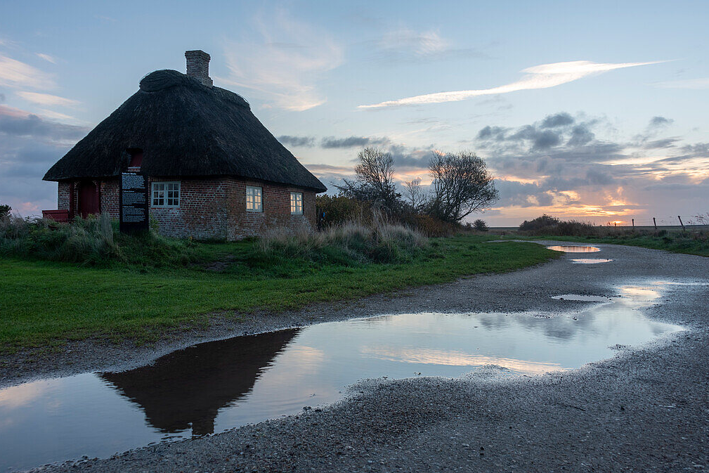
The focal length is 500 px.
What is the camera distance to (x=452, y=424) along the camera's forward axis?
13.5 feet

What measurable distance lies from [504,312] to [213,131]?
17195 millimetres

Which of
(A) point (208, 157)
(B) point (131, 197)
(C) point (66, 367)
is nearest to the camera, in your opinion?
(C) point (66, 367)

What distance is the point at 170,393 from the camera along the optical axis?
5.05 metres

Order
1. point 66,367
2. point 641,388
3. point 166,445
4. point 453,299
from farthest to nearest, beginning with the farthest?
point 453,299 > point 66,367 > point 641,388 > point 166,445

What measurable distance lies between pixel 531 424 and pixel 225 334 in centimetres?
483

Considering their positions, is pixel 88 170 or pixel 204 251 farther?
pixel 88 170

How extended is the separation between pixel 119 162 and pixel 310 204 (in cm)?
1040

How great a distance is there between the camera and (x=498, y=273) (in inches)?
620

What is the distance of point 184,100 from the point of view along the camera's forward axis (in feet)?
78.3

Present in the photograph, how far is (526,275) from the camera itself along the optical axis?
15.1m

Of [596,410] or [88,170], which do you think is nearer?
[596,410]

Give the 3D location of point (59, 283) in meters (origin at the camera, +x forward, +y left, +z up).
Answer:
(10.92, 6.38, -1.02)

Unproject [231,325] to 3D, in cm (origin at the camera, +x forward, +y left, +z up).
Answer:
(811, 198, -143)

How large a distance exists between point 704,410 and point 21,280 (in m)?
12.3

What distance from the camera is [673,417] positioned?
4233mm

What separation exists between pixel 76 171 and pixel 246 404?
21813 millimetres

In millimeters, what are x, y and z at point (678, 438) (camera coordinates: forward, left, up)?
(3831, -2492, -1557)

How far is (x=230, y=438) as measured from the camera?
391 cm

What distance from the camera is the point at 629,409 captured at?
443cm

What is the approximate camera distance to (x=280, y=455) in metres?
3.57

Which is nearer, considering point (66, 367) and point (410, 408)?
point (410, 408)

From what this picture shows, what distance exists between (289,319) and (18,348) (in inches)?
152
